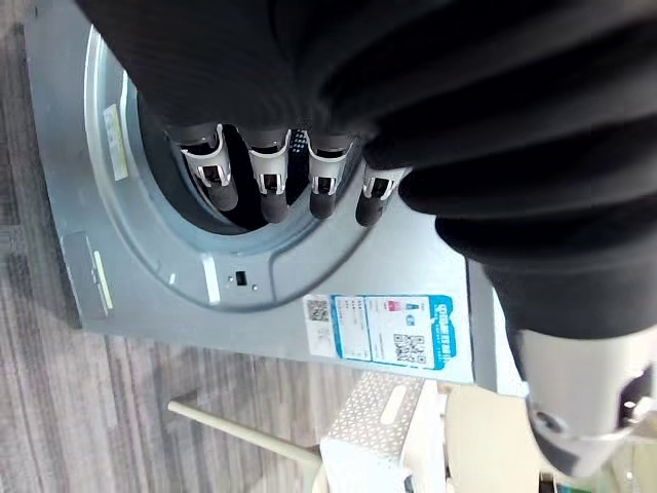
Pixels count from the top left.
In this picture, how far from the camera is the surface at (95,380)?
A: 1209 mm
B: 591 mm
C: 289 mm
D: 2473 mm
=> B
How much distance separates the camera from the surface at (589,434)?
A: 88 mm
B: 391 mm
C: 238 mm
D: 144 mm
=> A
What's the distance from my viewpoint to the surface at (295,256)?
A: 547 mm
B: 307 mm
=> B
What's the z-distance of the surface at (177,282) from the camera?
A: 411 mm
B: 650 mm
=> A
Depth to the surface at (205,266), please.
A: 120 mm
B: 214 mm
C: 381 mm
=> C
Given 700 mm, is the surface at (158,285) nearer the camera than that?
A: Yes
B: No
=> A
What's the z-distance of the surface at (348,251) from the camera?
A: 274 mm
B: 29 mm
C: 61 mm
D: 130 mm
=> A
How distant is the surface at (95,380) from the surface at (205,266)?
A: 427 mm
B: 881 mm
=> A
